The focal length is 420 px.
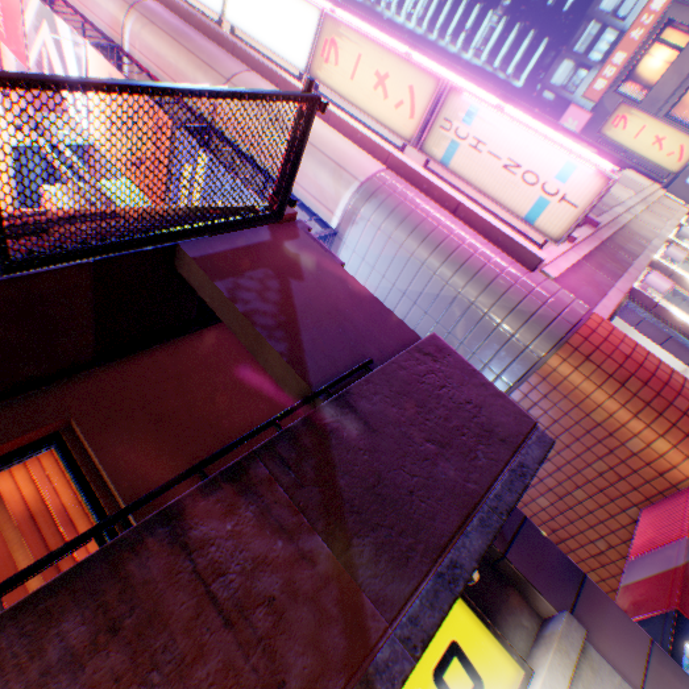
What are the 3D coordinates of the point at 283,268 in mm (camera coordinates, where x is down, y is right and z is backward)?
(-689, -549, -3714)

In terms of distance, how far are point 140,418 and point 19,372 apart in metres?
0.98

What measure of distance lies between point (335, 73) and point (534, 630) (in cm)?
1032

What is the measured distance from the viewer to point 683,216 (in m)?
15.6

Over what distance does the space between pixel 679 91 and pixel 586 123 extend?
4239 mm

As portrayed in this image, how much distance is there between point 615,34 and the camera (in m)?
44.7

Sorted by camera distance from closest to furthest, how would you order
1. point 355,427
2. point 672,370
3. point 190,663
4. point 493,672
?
point 190,663 → point 355,427 → point 493,672 → point 672,370

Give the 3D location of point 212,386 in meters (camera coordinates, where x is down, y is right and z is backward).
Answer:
(0.40, -1.29, -4.05)

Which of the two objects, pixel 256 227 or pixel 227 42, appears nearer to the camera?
pixel 256 227

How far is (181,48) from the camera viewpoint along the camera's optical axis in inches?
394

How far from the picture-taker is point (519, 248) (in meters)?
7.38

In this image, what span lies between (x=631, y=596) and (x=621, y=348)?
11.0ft

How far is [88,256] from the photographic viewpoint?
2811 mm

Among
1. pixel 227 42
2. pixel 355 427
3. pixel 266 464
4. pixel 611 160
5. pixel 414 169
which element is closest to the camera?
pixel 266 464

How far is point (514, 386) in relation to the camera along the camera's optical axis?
24.3 feet

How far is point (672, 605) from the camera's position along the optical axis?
4.68 meters

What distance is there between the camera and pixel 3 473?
10.5 feet

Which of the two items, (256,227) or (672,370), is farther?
(672,370)

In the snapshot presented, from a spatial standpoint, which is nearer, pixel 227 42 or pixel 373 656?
pixel 373 656

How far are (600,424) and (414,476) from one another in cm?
538

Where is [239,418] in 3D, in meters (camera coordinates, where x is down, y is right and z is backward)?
(0.69, -1.00, -3.94)

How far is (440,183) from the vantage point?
26.3 ft

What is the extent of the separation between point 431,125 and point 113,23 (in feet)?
32.5
